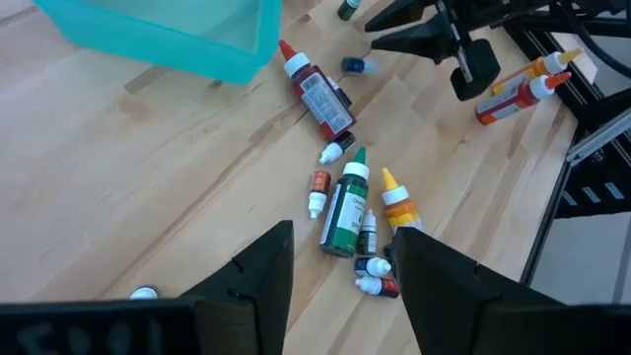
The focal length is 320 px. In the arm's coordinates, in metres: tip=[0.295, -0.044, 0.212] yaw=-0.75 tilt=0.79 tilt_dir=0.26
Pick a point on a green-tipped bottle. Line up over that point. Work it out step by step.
Green-tipped bottle: at (338, 242)
Going straight down, the gripper lands at: (220, 262)
Gap right in the image ≈ 0.100 m
Gap up in the image ≈ 0.019 m
Image right, in the arm's axes = (cos(yaw), sin(yaw)) = (cos(-0.75), sin(-0.75)) = (0.732, -0.682)
Image up, in the arm's axes = (-sin(yaw), cos(yaw)) = (0.682, 0.732)
Move = gap right * image right + gap up * image up = 0.100 * (0.732, -0.682) + 0.019 * (0.682, 0.732) = (0.086, -0.054) m
Target = tip + move = (0.295, -0.044) + (0.086, -0.054) = (0.381, -0.098) m
Length of the move = sqrt(0.086^2 + (-0.054)^2) = 0.102 m
Lined up to begin with (within 0.02 m)? 0.102 >= 0.02, so no
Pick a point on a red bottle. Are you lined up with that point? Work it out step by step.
Red bottle: at (314, 89)
Going straight down, the gripper lands at: (220, 262)
Gap right in the image ≈ 0.071 m
Gap up in the image ≈ 0.174 m
Image right, in the arm's axes = (cos(yaw), sin(yaw)) = (cos(-0.75), sin(-0.75)) = (0.732, -0.682)
Image up, in the arm's axes = (-sin(yaw), cos(yaw)) = (0.682, 0.732)
Move = gap right * image right + gap up * image up = 0.071 * (0.732, -0.682) + 0.174 * (0.682, 0.732) = (0.171, 0.079) m
Target = tip + move = (0.295, -0.044) + (0.171, 0.079) = (0.466, 0.035) m
Length of the move = sqrt(0.171^2 + 0.079^2) = 0.188 m
Lined up (within 0.02 m)? 0.188 >= 0.02, so no
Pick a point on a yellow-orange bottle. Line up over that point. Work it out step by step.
Yellow-orange bottle: at (401, 212)
Going straight down, the gripper lands at: (220, 262)
Gap right in the image ≈ 0.178 m
Gap up in the image ≈ 0.054 m
Image right, in the arm's axes = (cos(yaw), sin(yaw)) = (cos(-0.75), sin(-0.75)) = (0.732, -0.682)
Image up, in the arm's axes = (-sin(yaw), cos(yaw)) = (0.682, 0.732)
Move = gap right * image right + gap up * image up = 0.178 * (0.732, -0.682) + 0.054 * (0.682, 0.732) = (0.167, -0.082) m
Target = tip + move = (0.295, -0.044) + (0.167, -0.082) = (0.462, -0.126) m
Length of the move = sqrt(0.167^2 + (-0.082)^2) = 0.186 m
Lined up to begin with (within 0.02 m)? 0.186 >= 0.02, so no
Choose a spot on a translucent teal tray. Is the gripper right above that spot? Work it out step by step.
Translucent teal tray: at (195, 49)
Going straight down, the gripper lands at: (220, 262)
Gap right in the image ≈ -0.046 m
Gap up in the image ≈ 0.171 m
Image right, in the arm's axes = (cos(yaw), sin(yaw)) = (cos(-0.75), sin(-0.75)) = (0.732, -0.682)
Image up, in the arm's axes = (-sin(yaw), cos(yaw)) = (0.682, 0.732)
Move = gap right * image right + gap up * image up = -0.046 * (0.732, -0.682) + 0.171 * (0.682, 0.732) = (0.083, 0.157) m
Target = tip + move = (0.295, -0.044) + (0.083, 0.157) = (0.378, 0.113) m
Length of the move = sqrt(0.083^2 + 0.157^2) = 0.178 m
Lined up (within 0.02 m)? 0.178 >= 0.02, so no
